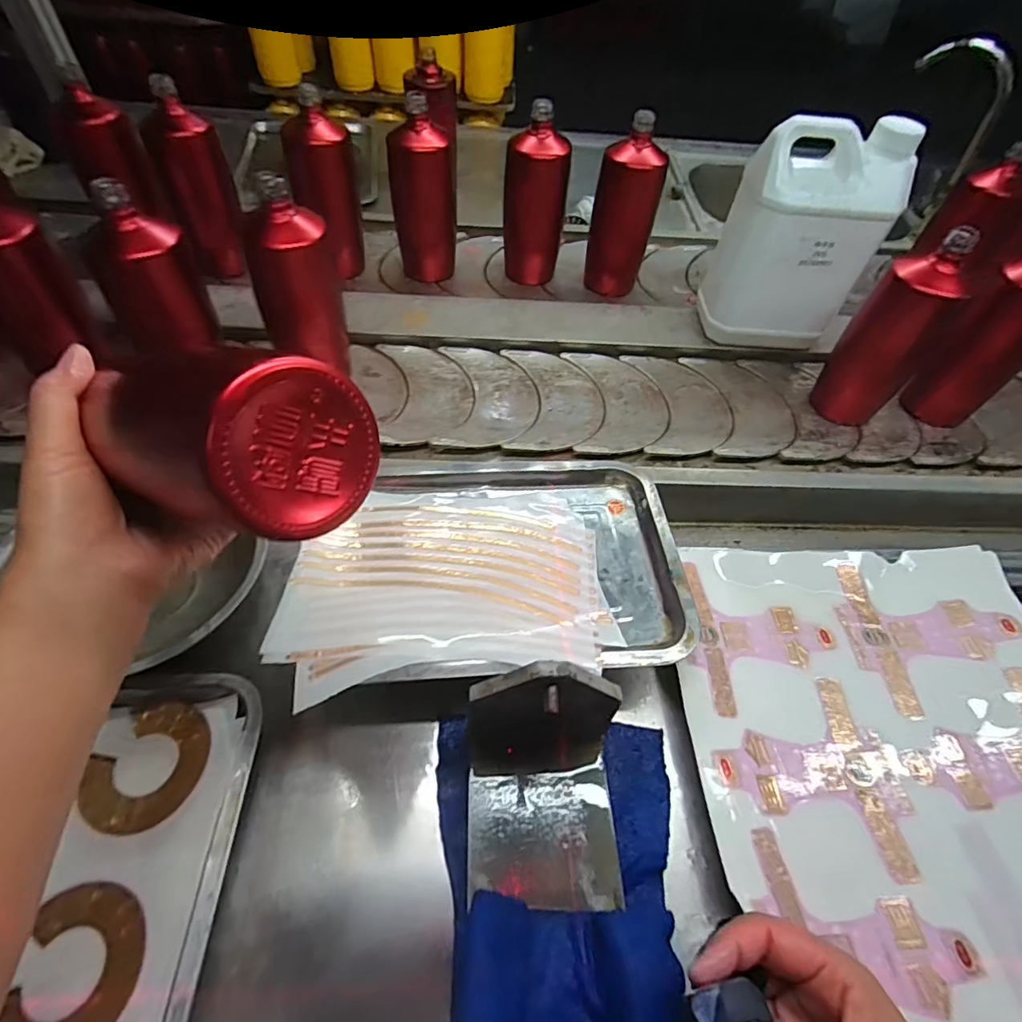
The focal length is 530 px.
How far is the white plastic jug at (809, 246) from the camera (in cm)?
60.1
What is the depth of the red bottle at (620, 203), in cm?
70.1
